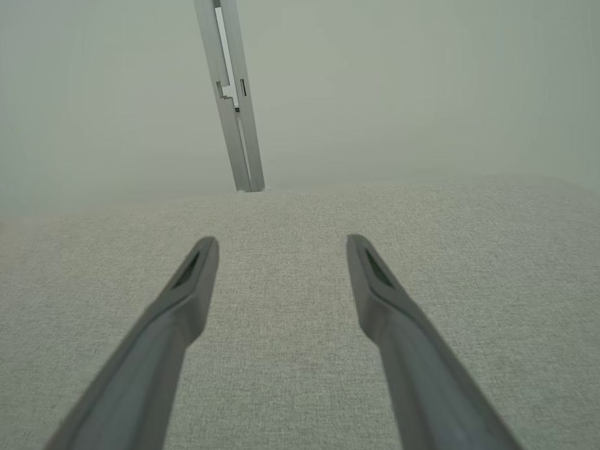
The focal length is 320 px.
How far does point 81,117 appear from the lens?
2.392ft

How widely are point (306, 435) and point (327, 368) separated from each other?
0.148ft

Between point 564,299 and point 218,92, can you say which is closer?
point 564,299

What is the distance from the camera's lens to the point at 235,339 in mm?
253

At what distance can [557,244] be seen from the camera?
1.076ft

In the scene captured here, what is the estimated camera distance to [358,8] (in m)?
0.608

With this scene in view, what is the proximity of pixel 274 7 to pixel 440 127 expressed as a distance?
1.393 ft

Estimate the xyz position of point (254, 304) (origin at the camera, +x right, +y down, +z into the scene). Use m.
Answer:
(-0.040, 0.069, 0.281)

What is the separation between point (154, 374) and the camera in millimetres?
64

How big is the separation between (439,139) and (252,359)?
0.669 m

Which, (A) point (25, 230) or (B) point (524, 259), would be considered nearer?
(B) point (524, 259)

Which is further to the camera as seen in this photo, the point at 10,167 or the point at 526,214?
the point at 10,167

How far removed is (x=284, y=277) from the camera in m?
0.307

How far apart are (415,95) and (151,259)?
613 mm

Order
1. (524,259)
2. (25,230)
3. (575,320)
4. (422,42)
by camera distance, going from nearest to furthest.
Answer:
(575,320) → (524,259) → (25,230) → (422,42)

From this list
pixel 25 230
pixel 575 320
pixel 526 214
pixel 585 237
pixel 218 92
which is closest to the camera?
pixel 575 320

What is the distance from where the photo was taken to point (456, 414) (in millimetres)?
59

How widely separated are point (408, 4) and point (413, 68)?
4.55 inches

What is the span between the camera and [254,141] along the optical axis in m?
0.750

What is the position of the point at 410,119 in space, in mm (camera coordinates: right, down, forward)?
(238, -229, 712)

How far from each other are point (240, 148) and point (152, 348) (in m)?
0.733

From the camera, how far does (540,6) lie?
0.600 meters

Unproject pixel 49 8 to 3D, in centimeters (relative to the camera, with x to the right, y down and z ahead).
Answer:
(-53.0, -46.1, 61.0)
